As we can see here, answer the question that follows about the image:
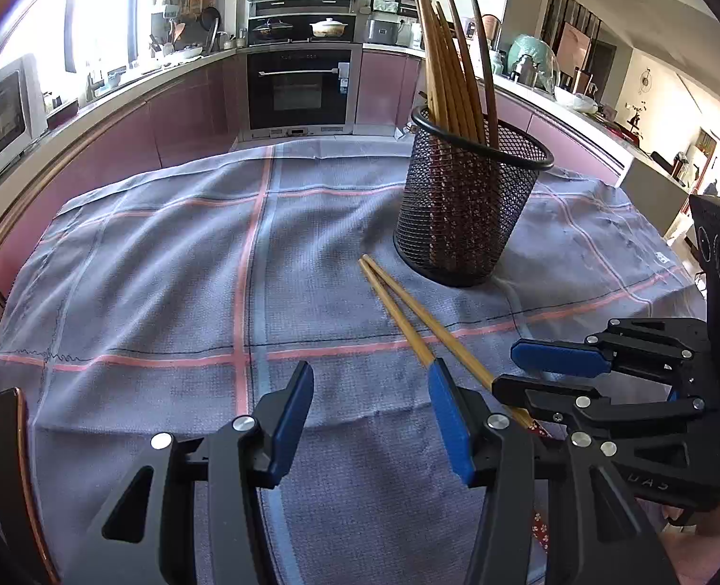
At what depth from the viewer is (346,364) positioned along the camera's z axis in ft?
0.481

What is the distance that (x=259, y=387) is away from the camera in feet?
0.438

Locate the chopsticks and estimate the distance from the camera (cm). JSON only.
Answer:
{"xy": [401, 313], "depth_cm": 16.6}

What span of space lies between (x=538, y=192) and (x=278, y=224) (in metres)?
0.298

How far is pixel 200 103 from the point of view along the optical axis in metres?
1.056

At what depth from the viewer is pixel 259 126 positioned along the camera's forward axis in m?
1.939

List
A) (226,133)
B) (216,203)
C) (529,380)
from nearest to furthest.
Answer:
(529,380), (216,203), (226,133)

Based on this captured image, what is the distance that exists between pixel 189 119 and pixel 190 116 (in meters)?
0.022

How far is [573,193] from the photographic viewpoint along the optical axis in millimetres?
306

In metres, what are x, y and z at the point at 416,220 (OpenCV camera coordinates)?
(0.035, -0.045, 0.176)

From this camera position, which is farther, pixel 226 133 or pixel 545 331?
pixel 226 133

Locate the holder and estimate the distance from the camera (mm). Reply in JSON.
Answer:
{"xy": [468, 213], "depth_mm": 151}

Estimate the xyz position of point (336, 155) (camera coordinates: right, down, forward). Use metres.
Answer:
(-0.025, -0.144, 0.284)

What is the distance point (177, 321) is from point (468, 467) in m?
0.163

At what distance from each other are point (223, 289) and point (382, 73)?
2278 mm

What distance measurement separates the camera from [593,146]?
528mm

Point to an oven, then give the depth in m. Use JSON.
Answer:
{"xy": [299, 90], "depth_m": 1.768}

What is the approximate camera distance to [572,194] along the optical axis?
30.4cm

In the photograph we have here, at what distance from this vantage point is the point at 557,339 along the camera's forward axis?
0.165 meters

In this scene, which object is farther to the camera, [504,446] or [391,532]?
[391,532]
